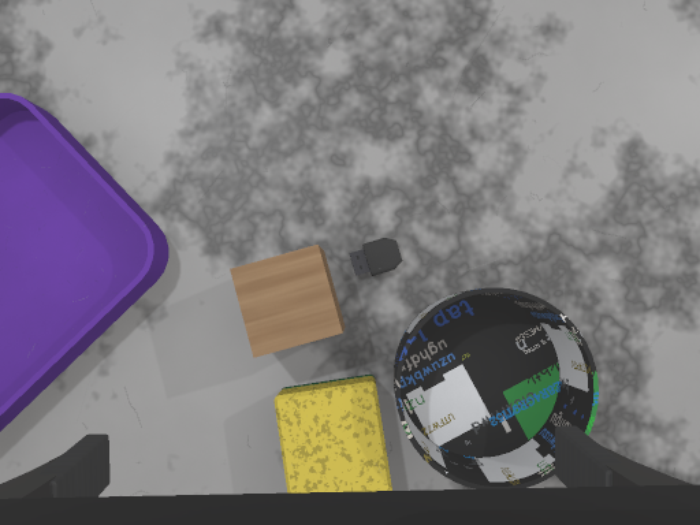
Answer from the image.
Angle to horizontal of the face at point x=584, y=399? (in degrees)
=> 89
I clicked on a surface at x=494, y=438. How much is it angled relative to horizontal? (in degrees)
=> 0
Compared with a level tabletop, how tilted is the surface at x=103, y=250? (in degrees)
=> 0
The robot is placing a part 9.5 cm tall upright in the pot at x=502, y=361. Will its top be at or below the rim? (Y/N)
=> N
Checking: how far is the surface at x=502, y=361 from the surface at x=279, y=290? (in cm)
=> 14.0
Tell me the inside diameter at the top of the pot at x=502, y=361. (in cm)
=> 9.8
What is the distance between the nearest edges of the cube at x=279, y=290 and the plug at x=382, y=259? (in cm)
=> 1.4
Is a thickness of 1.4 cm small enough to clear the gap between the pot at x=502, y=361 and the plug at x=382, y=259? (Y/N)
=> Y
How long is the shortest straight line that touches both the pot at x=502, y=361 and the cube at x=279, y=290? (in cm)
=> 3.2
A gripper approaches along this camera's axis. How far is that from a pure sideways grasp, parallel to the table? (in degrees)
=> 87
